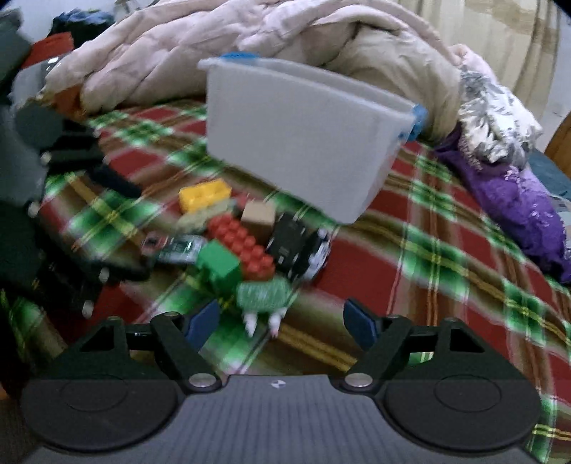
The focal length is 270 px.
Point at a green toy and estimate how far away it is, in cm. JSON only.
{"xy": [217, 263], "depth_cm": 18.7}
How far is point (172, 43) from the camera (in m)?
0.479
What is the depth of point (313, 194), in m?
0.294
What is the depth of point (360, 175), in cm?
24.9
